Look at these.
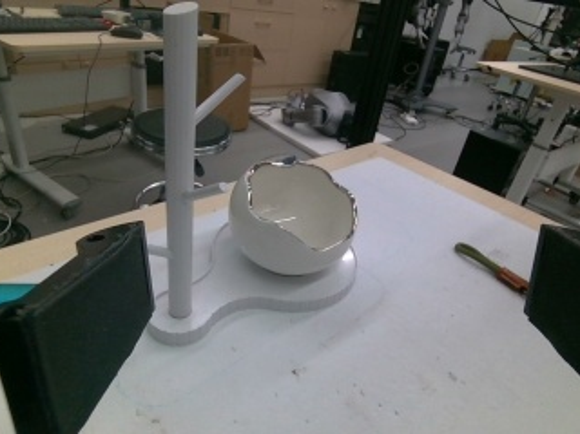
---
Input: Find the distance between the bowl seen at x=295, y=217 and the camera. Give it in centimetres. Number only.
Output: 45.2
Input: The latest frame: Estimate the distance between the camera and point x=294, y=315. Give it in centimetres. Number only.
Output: 39.4
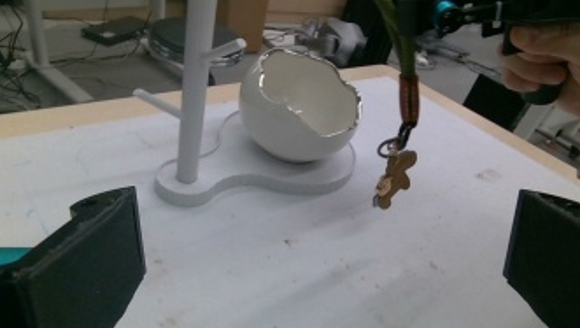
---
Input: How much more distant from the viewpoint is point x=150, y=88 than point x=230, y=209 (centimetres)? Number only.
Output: 148.7
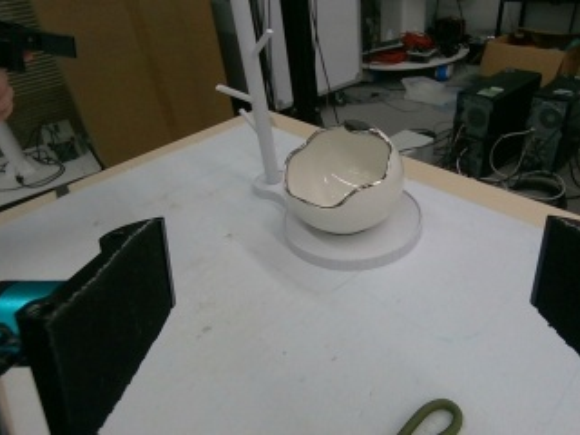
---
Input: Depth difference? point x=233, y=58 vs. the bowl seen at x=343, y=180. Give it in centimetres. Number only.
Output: 191.5
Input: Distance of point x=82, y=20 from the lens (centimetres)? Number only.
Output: 172.1
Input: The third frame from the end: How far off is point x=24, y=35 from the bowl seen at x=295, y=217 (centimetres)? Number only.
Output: 128.8
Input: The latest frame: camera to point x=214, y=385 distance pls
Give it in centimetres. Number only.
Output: 32.9
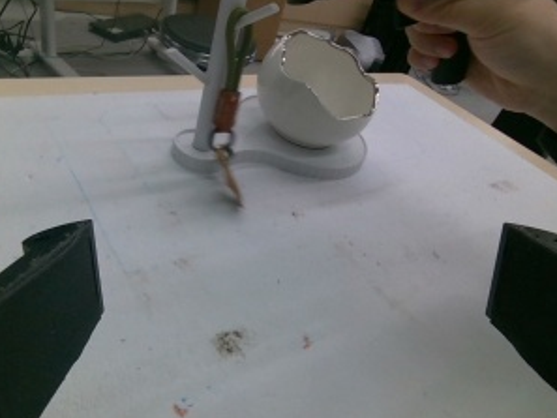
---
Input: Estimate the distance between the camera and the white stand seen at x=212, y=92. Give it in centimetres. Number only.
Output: 37.0
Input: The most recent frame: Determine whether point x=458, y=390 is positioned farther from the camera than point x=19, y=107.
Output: no
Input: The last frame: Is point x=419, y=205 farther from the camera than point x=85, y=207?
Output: yes
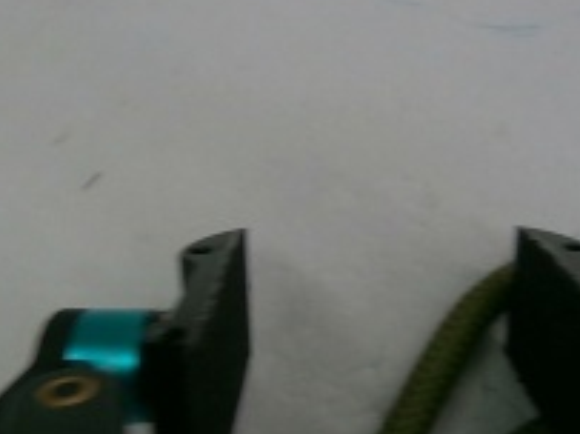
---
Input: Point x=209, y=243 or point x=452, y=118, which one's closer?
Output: point x=209, y=243
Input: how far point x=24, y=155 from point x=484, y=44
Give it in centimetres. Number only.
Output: 10.1
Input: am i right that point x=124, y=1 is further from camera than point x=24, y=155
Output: yes
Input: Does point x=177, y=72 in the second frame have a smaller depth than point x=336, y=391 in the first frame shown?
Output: no
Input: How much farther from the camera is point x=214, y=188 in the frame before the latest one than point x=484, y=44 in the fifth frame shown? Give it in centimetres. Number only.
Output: 25.3
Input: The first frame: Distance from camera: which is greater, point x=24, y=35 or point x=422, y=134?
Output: point x=422, y=134
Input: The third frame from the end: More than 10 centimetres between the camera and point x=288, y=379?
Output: yes
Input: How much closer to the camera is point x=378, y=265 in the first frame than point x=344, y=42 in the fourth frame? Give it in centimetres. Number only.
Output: 209.9
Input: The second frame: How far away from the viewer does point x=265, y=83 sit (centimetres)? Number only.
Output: 42.9
